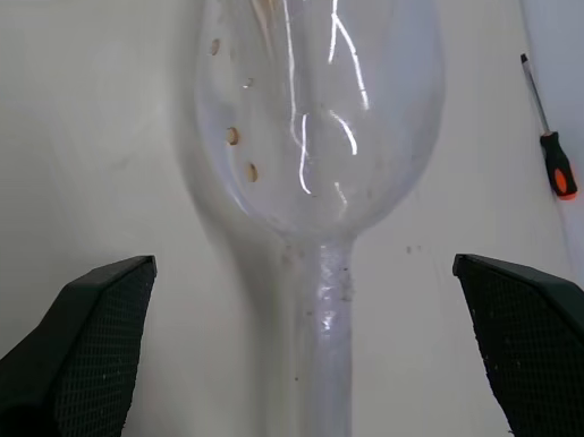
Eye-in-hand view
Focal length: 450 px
In this image, the depth of the point at (x=106, y=301) is roughly 2.8 in.
From where the picture was taken, the point at (x=110, y=296) is about 2.9 in away.
When the point at (x=566, y=300) and the point at (x=24, y=190) are compared by distance to the camera, the closer is the point at (x=566, y=300).
Depth comparison of the point at (x=577, y=136) and the point at (x=553, y=301): the farther is the point at (x=577, y=136).
